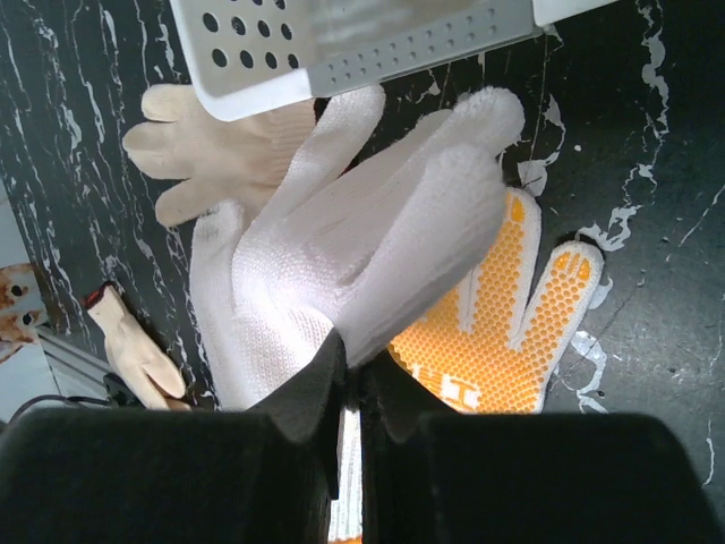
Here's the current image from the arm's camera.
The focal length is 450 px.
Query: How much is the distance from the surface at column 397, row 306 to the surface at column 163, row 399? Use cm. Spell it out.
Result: Forty-four centimetres.
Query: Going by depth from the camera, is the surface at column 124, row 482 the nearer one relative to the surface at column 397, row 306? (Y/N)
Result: Y.
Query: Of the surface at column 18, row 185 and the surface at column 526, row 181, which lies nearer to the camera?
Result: The surface at column 526, row 181.
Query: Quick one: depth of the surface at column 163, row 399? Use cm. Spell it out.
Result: Forty-eight centimetres.
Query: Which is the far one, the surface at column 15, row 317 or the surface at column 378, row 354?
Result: The surface at column 15, row 317.
